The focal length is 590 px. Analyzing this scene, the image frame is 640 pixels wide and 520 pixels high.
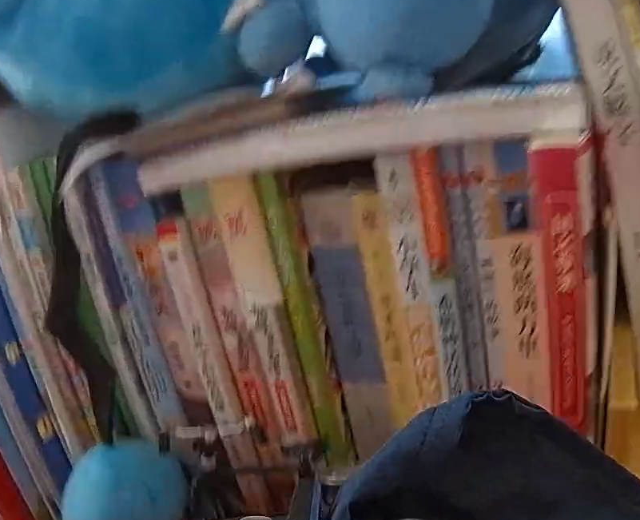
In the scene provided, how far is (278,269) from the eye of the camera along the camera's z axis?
0.280 metres

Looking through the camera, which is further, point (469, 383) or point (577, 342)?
point (469, 383)

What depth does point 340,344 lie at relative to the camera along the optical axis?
29.2cm

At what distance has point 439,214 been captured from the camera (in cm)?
23.6

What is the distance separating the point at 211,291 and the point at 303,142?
92mm

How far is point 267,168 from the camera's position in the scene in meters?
0.260

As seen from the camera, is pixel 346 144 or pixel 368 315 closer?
pixel 346 144

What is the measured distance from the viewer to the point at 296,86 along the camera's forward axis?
0.245 metres

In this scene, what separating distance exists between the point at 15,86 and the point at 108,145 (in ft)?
0.225

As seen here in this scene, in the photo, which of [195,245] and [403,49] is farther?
[195,245]

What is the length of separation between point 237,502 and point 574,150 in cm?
25.2

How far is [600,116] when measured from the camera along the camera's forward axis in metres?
0.230

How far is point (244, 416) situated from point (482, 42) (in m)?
0.214

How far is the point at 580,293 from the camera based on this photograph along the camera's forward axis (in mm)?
198

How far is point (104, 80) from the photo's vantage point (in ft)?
0.873

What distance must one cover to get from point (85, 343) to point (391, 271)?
16.4cm

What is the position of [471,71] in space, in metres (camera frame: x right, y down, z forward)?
(0.059, -0.077, 0.230)

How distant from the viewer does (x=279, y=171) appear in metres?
0.266

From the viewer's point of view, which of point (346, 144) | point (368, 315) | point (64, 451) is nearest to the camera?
point (346, 144)

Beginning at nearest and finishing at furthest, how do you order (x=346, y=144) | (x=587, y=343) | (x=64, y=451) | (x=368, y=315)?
(x=587, y=343) → (x=346, y=144) → (x=368, y=315) → (x=64, y=451)

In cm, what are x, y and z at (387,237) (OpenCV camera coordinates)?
(2.8, -1.0, 25.4)

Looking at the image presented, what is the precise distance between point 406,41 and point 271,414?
0.623ft

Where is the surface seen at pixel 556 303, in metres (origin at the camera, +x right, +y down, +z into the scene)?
(0.083, 0.014, 0.203)
